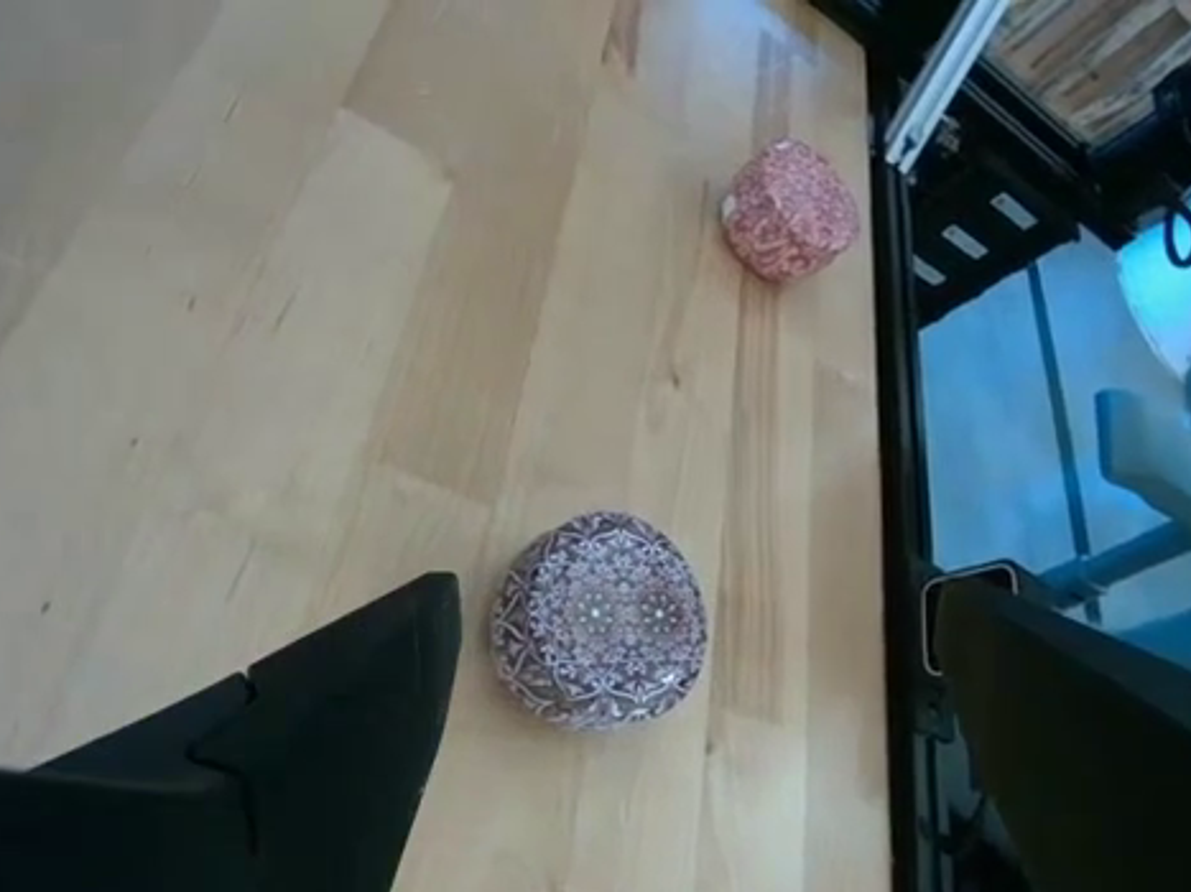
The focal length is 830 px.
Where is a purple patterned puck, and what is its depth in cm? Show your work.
Pixel: (598, 615)
Edge pixels: (599, 513), (599, 727)
Apparent size = 727 − 513 = 214 px
Actual size ≈ 6.2 cm
Distance from the camera = focal length × actual size ÷ apparent size = 830 × 6.2 ÷ 214 = 24.0 cm
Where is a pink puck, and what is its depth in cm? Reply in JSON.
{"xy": [791, 217], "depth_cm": 37.7}
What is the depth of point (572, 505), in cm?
29.7
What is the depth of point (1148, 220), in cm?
69.0
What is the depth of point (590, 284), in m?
0.344
